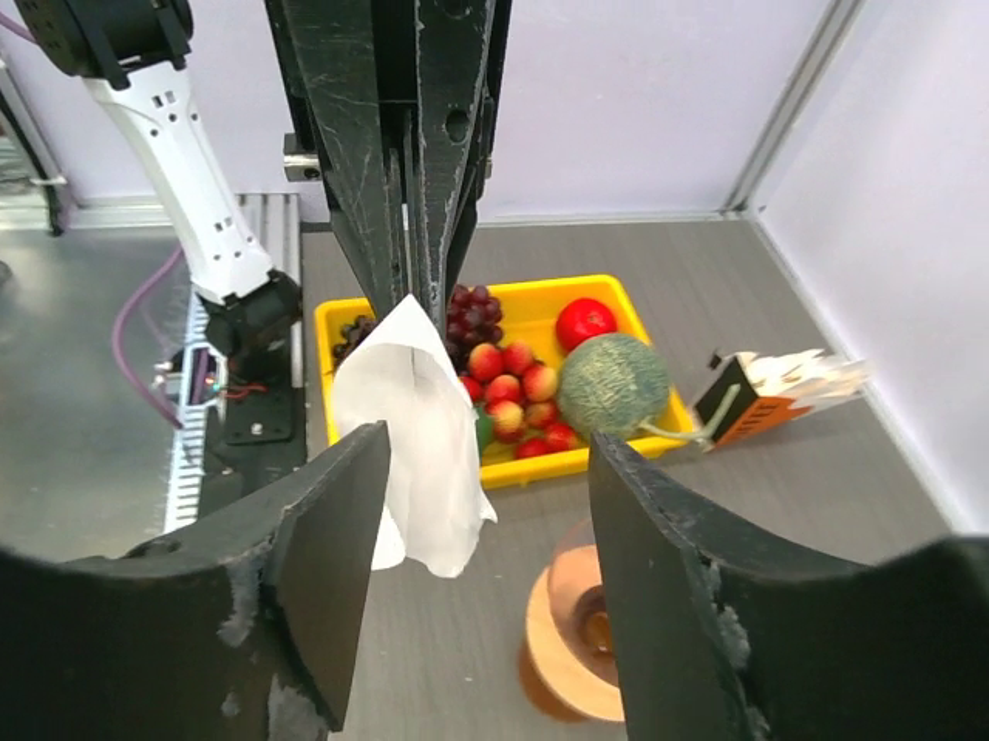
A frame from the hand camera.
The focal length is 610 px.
Operator: Would a 27 mm advance of the TCP along its approach vector fall short of the paper @ (399, 378)? Format: JSON
Robot: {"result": false}
Operator: Which side of the fingers is the paper @ (399, 378) on, and how far over (millimetres)? Format: JSON Use signs: + is right.
Robot: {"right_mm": -21}
